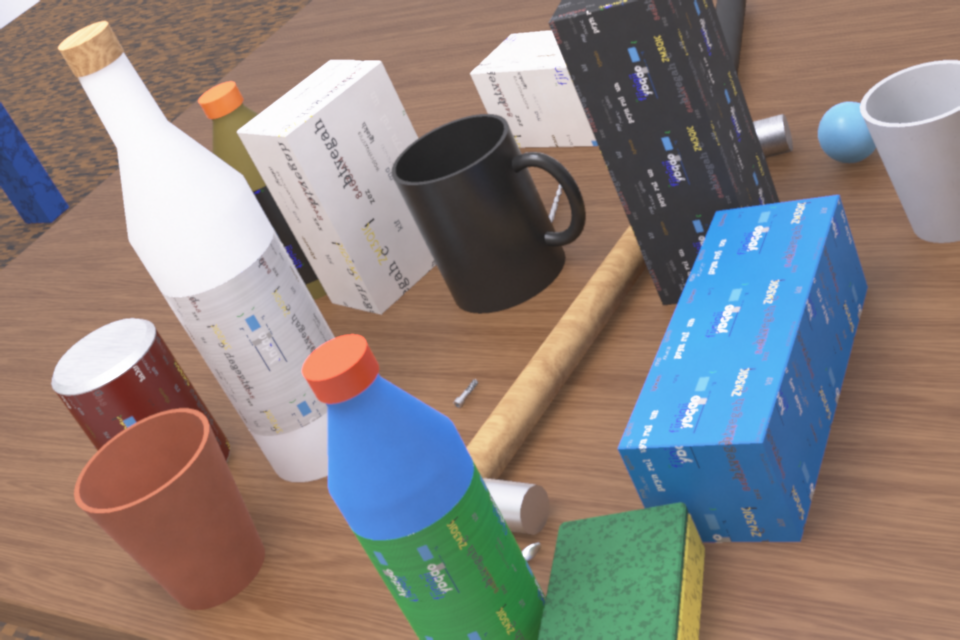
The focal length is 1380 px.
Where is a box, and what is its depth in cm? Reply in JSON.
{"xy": [750, 372], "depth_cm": 67.2}
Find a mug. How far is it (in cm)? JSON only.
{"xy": [486, 212], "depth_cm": 90.4}
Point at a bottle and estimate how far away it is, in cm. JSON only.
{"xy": [420, 505], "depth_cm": 58.9}
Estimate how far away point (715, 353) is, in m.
0.696
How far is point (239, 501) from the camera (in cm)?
80.2
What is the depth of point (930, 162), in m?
0.770
